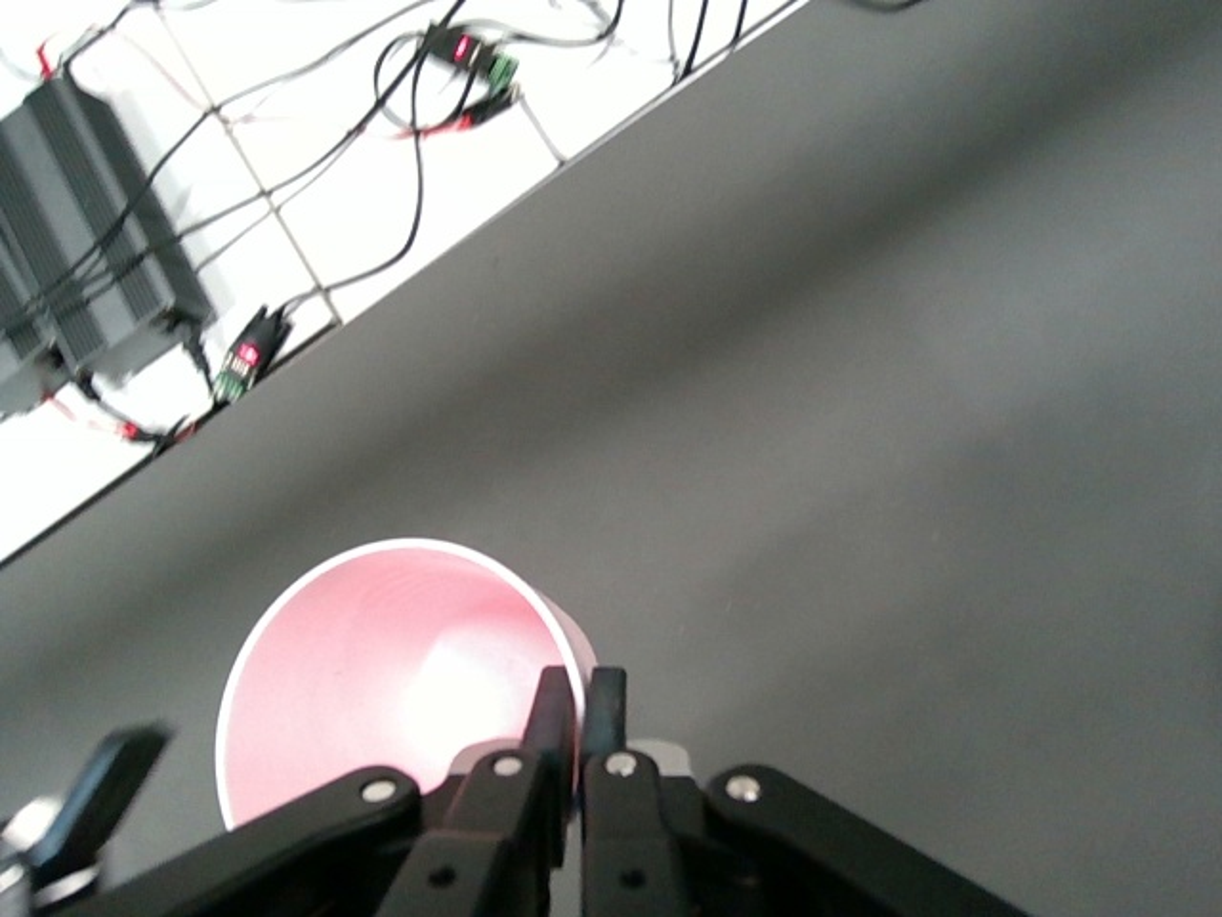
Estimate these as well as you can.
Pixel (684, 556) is 0 centimeters above the table.
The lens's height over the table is 59 centimeters.
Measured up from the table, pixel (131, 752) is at 29 centimeters.
